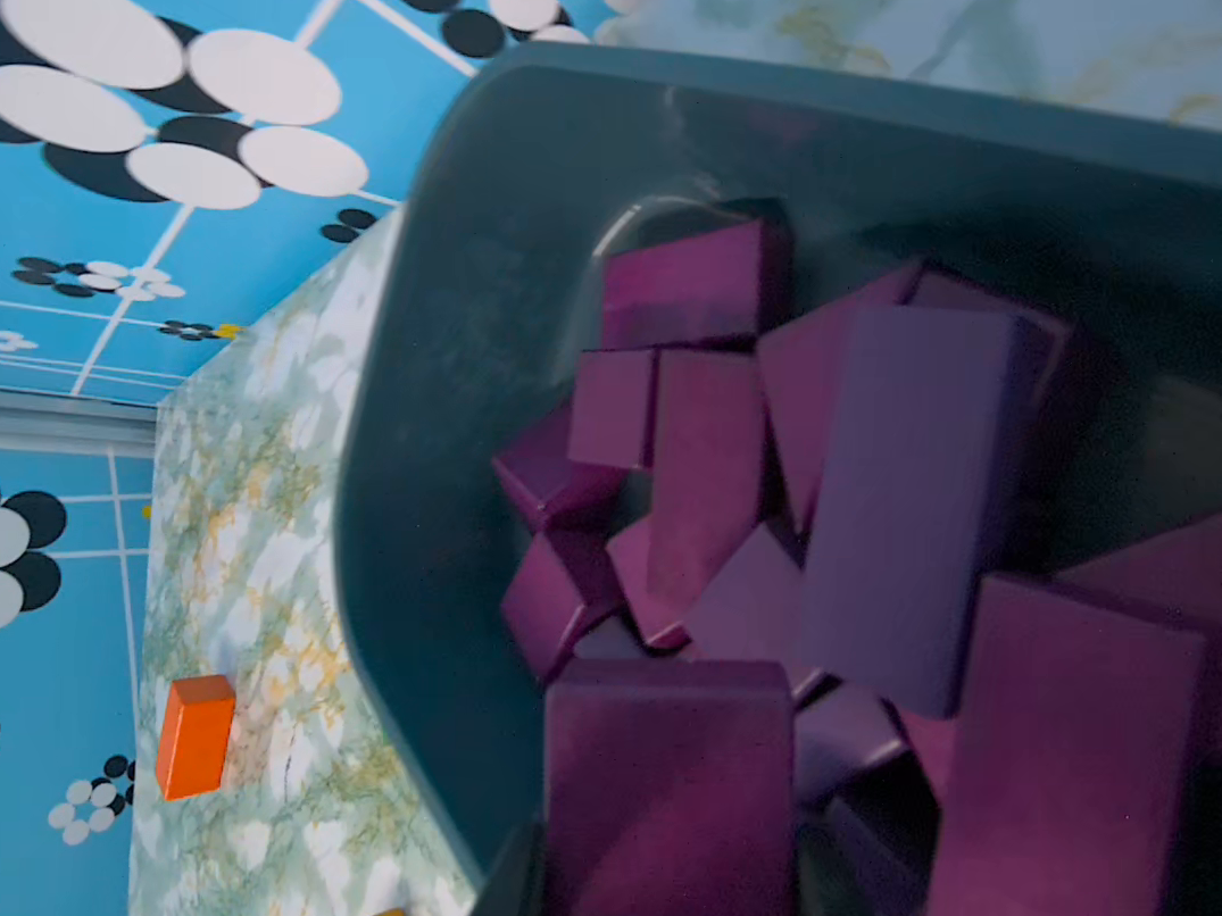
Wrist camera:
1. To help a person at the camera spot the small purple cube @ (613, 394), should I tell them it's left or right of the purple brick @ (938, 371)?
left
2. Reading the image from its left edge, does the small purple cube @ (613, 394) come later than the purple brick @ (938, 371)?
no
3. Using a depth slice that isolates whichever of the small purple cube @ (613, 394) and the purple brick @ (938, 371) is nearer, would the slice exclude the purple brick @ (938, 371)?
no
